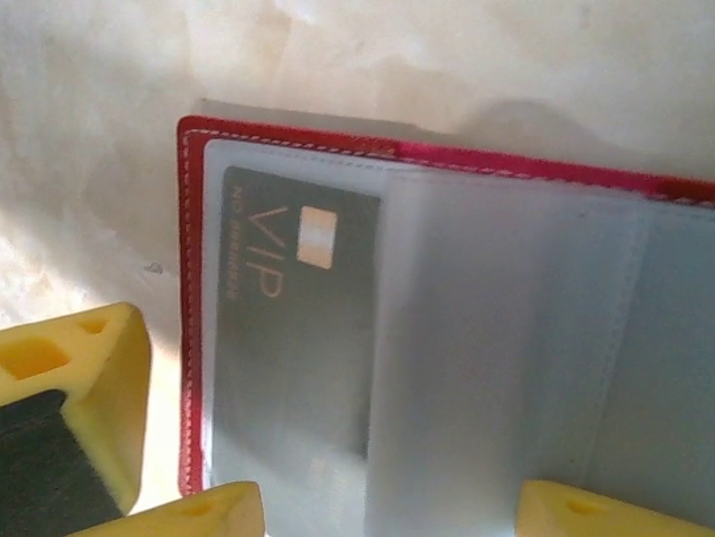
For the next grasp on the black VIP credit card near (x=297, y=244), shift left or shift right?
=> left
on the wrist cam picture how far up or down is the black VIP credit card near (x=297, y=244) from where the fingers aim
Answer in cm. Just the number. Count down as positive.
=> -3.7
